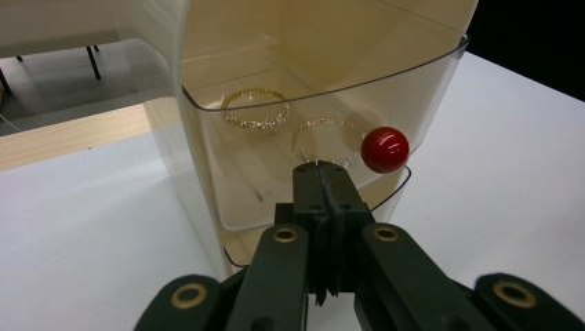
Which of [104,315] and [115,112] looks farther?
[115,112]

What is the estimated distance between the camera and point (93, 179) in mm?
276

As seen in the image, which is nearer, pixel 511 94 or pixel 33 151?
pixel 33 151

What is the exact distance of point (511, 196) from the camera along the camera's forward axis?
28.5 cm

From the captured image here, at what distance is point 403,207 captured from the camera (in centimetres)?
27.0

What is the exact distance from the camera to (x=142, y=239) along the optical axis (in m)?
0.234

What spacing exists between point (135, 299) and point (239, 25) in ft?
0.703

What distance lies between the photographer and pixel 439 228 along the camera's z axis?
0.838ft

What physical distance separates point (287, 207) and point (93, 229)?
22.0cm

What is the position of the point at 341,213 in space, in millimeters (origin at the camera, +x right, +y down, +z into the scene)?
(13, 12, 79)

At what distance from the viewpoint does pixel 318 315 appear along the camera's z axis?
19.8cm

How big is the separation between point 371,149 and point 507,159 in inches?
11.78

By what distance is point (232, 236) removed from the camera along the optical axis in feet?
0.354

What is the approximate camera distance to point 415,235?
24.9 centimetres

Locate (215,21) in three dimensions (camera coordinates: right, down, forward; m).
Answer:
(-0.058, -0.109, 0.225)

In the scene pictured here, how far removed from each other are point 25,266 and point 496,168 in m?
0.424
